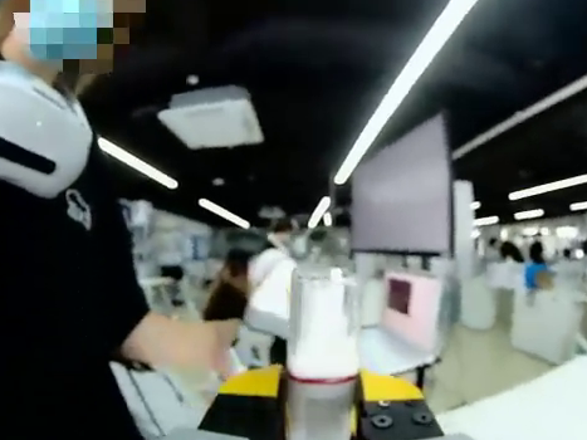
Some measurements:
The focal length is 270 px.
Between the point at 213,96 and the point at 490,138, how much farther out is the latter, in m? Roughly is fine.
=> 0.6 metres.
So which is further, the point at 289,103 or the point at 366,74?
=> That would be the point at 289,103.
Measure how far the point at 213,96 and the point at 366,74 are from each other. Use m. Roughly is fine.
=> 1.5 metres
